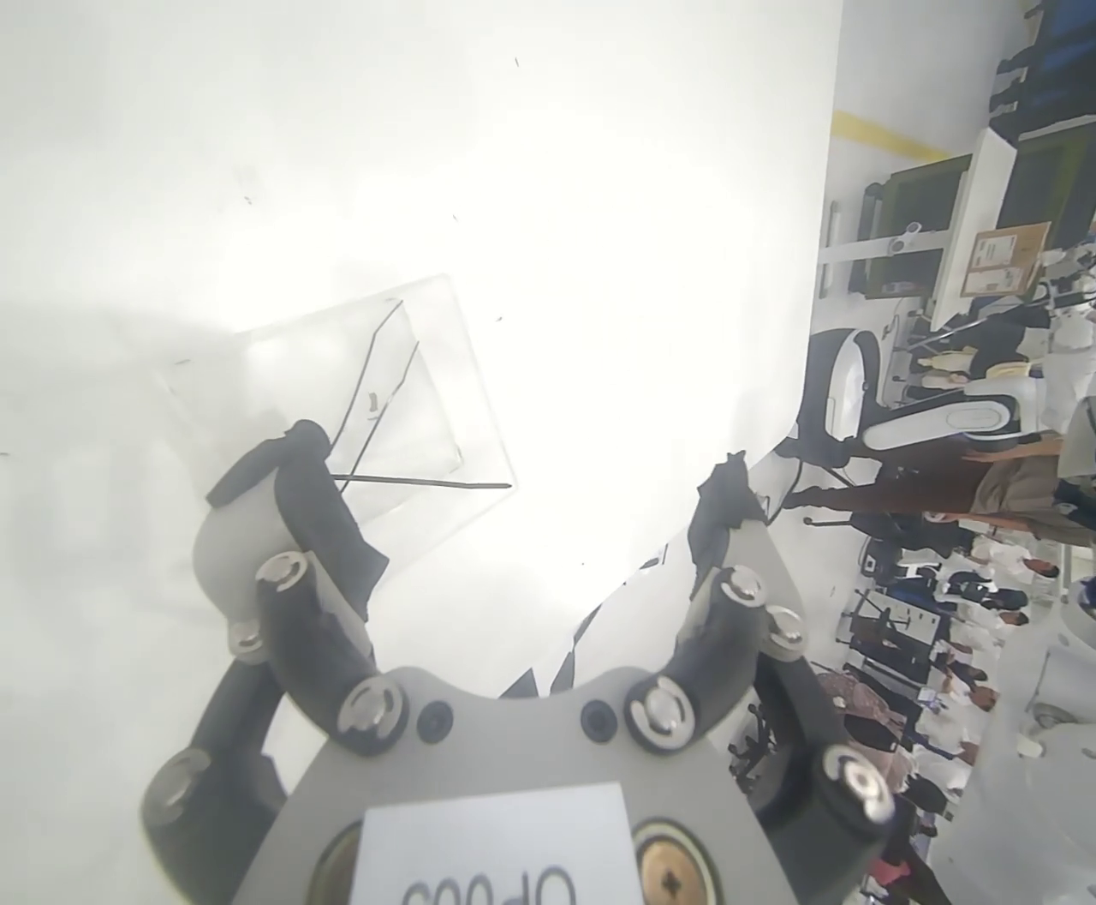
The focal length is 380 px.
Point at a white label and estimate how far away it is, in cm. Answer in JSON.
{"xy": [553, 847], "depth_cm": 4.4}
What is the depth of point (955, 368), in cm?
343.1
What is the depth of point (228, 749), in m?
0.07
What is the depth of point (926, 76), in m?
2.48
